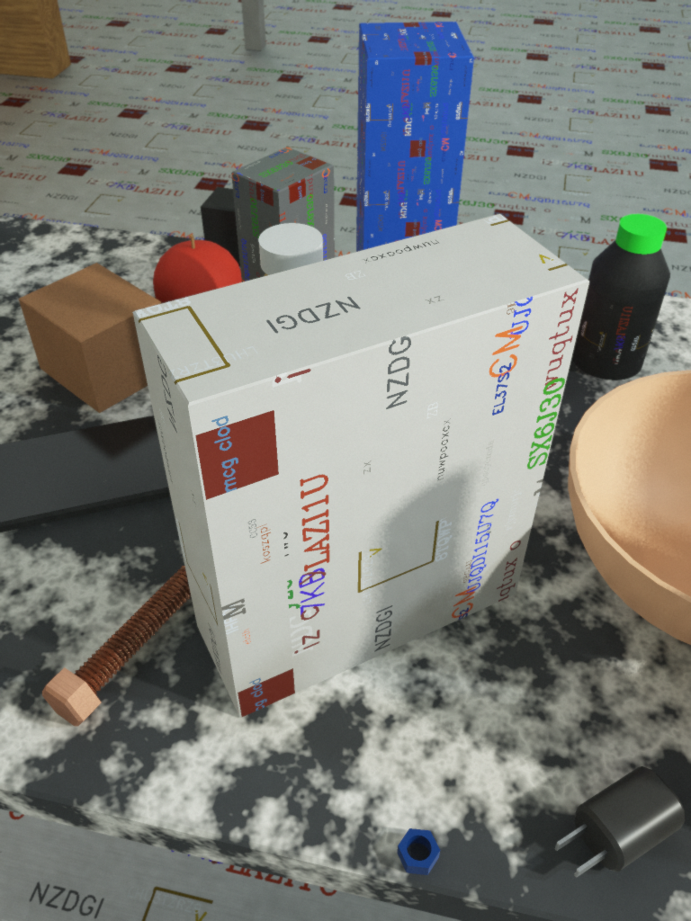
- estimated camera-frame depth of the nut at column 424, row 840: 37.3cm
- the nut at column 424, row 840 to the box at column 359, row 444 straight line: 18.2cm
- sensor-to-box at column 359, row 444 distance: 33.1cm
